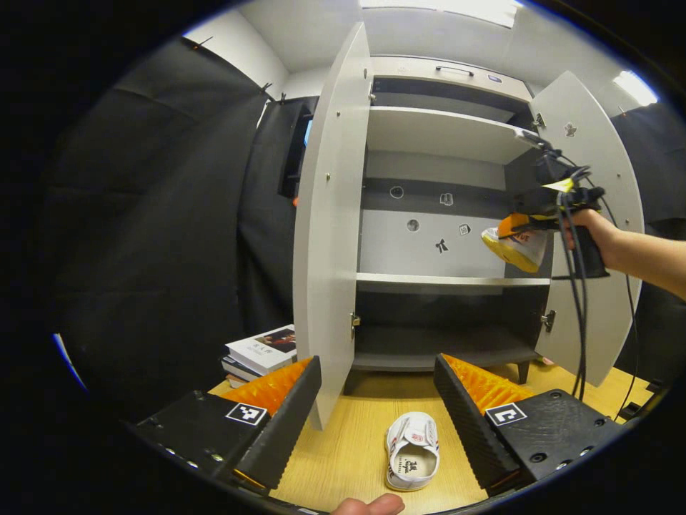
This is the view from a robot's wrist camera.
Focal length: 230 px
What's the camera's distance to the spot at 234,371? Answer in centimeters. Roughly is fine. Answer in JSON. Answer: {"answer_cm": 42}
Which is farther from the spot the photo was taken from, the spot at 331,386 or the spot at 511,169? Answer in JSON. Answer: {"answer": "spot at 511,169"}
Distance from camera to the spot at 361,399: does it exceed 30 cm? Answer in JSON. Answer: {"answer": true}
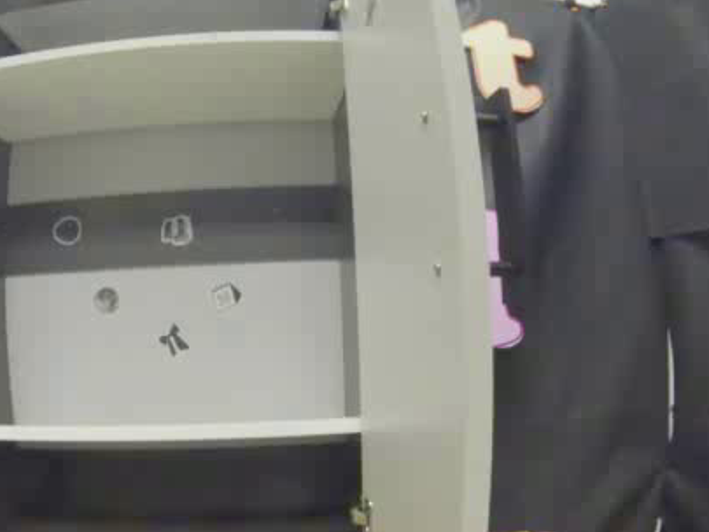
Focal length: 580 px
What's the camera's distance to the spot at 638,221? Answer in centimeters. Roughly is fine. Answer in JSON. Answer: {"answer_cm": 110}
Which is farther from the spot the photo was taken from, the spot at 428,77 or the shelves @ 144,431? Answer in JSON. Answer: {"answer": "shelves @ 144,431"}
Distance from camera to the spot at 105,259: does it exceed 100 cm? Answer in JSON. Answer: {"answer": false}
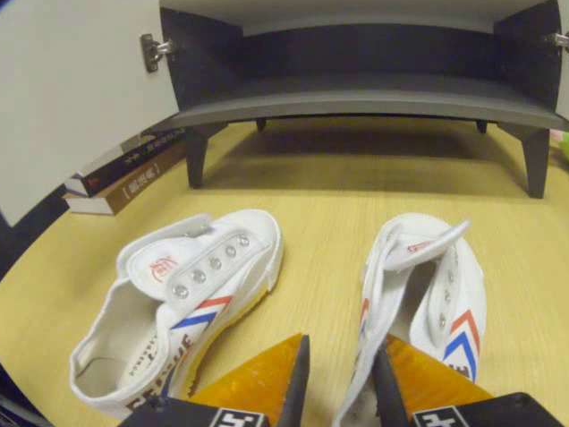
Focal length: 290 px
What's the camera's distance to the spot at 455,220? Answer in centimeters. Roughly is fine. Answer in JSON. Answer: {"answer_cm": 25}
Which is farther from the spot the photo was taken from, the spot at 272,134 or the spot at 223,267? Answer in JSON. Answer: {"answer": "spot at 272,134"}
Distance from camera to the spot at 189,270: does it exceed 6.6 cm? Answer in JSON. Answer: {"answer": true}
